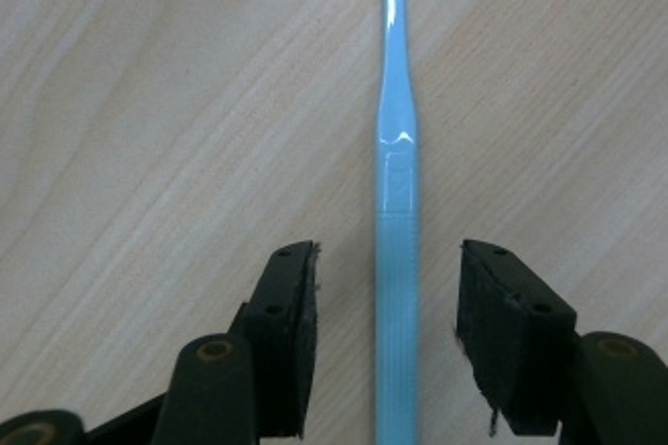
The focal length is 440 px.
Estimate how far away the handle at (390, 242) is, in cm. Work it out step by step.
Real size: about 1.2 cm
Edges: (375, 242), (416, 242)
Size in the image = 416 - 375 = 41 px
Distance from the camera = focal length * real size / size in the image = 440 * 1.2 / 41 = 12.9 cm
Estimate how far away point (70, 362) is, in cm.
13.8
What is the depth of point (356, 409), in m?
0.141
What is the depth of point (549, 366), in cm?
7.1
